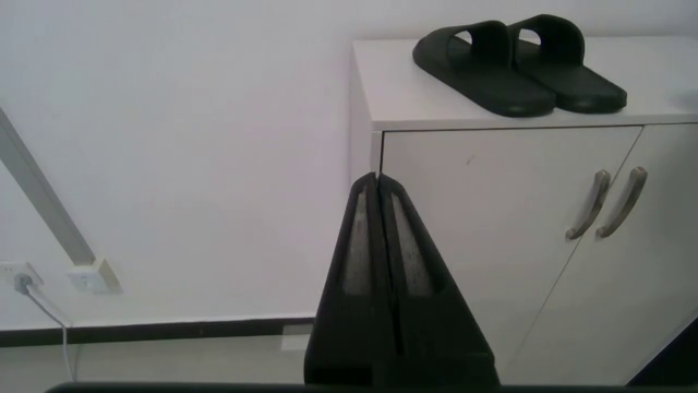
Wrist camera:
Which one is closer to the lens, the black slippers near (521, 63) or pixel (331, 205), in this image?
the black slippers near (521, 63)
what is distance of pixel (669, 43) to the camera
0.472 meters
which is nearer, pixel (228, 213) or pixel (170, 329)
pixel (228, 213)
